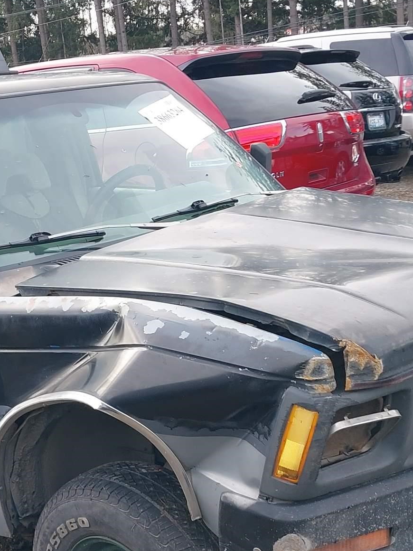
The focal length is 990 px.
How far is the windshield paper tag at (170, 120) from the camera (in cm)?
421.1
